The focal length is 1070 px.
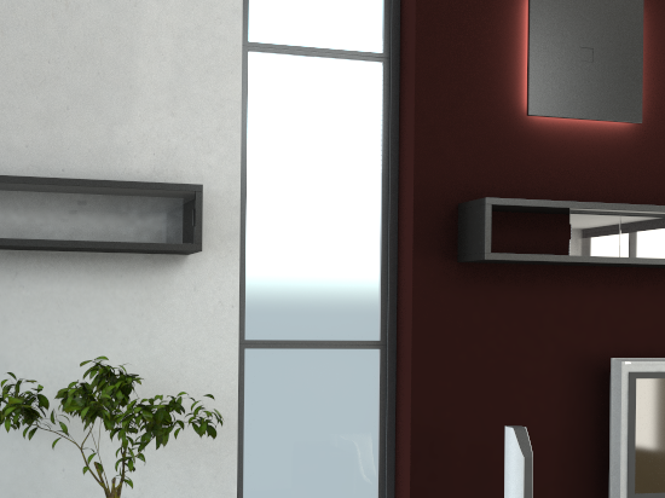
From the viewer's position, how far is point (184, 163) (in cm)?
510

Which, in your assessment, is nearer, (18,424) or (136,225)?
(18,424)

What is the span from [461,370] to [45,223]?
224 centimetres

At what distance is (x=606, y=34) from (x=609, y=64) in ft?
0.52

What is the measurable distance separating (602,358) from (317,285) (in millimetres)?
1594

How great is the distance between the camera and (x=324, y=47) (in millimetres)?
5594

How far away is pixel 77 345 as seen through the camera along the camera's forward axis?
4888 millimetres

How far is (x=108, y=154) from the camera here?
16.4ft

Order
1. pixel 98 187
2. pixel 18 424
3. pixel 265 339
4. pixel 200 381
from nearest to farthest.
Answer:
1. pixel 18 424
2. pixel 98 187
3. pixel 200 381
4. pixel 265 339

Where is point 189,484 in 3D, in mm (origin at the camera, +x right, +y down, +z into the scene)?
(-681, 1119, 5020)

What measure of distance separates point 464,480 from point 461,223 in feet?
4.33

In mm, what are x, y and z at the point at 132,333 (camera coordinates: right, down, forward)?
(-938, 393, 4975)

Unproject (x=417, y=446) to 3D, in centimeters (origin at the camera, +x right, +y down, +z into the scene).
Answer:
(43, 100, 541)

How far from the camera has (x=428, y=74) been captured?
18.2ft

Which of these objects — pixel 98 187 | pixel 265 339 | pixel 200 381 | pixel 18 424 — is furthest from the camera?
pixel 265 339

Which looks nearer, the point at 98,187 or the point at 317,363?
the point at 98,187

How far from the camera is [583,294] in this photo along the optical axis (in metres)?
5.76

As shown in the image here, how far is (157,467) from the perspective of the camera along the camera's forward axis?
498cm

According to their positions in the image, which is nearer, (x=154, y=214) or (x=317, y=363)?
(x=154, y=214)

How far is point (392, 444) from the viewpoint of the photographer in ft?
18.3

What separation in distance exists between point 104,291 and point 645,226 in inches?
108

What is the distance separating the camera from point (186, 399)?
504cm

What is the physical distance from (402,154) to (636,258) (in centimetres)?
130
